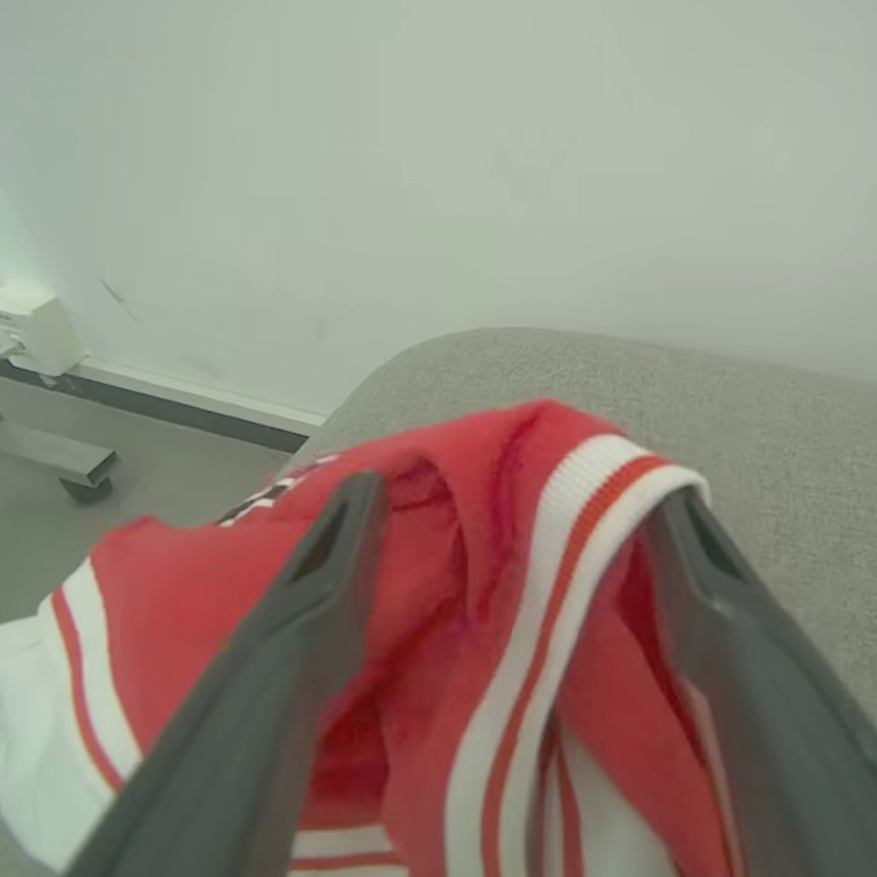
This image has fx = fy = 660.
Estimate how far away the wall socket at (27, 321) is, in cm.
70.5
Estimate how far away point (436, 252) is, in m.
0.52
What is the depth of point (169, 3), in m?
0.46
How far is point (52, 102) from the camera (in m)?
0.55
